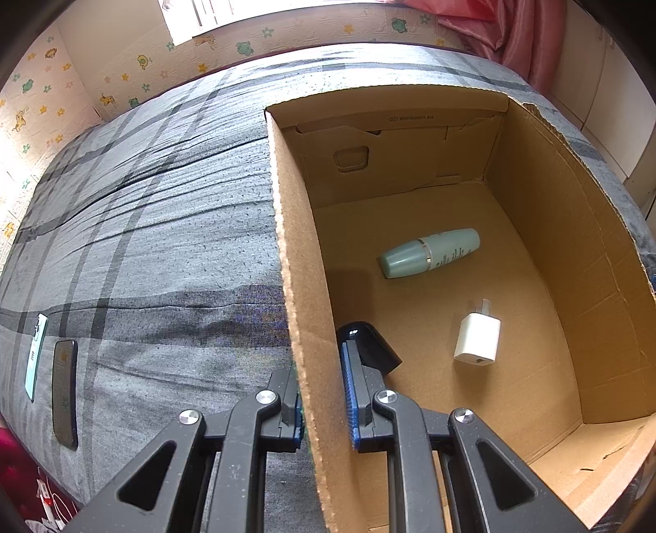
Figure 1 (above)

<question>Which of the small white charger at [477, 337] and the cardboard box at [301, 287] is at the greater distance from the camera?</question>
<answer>the small white charger</answer>
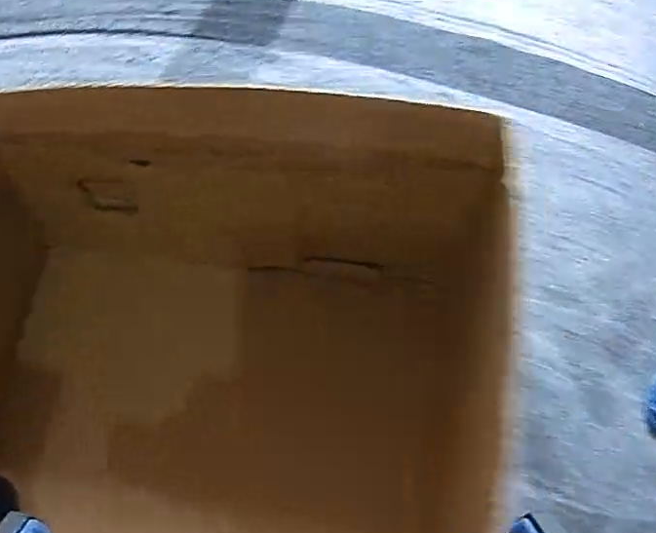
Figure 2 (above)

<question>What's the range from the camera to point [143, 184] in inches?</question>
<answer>around 9.3 inches</answer>
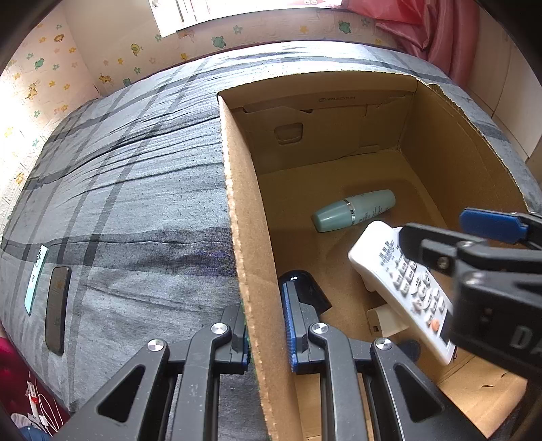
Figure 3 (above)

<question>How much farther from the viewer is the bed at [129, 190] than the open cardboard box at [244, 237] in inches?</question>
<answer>around 7.7 inches</answer>
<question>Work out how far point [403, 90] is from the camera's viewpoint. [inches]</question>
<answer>around 5.8 inches</answer>
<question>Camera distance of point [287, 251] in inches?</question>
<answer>around 7.5 inches</answer>
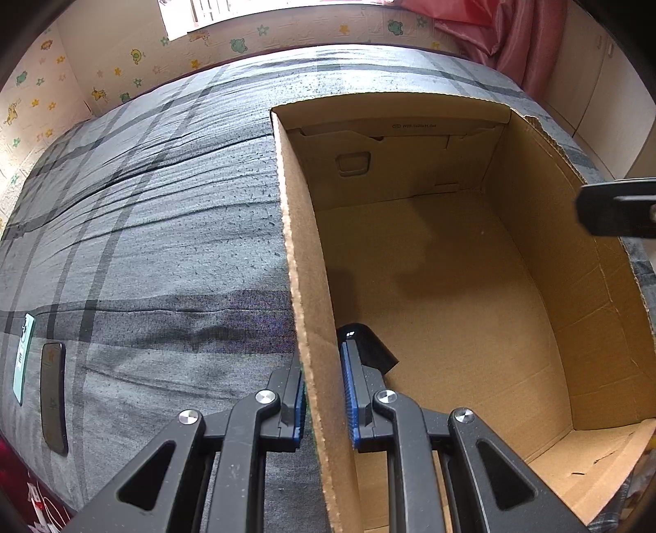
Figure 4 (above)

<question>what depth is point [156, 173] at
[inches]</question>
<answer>around 12.3 inches</answer>
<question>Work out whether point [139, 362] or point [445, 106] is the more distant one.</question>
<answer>point [139, 362]</answer>
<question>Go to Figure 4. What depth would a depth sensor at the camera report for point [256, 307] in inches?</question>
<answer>around 7.8 inches</answer>
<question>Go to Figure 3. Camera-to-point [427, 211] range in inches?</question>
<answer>around 7.3 inches</answer>
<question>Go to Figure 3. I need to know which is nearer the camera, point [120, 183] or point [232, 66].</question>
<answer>point [120, 183]</answer>
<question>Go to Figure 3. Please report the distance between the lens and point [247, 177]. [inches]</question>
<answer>around 5.1 inches</answer>
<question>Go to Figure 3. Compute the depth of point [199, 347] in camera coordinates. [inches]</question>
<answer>around 2.6 inches</answer>
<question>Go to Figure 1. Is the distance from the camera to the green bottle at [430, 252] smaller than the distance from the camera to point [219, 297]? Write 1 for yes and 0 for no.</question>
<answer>1</answer>
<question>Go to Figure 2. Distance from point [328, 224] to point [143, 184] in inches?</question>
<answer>around 3.1 inches</answer>
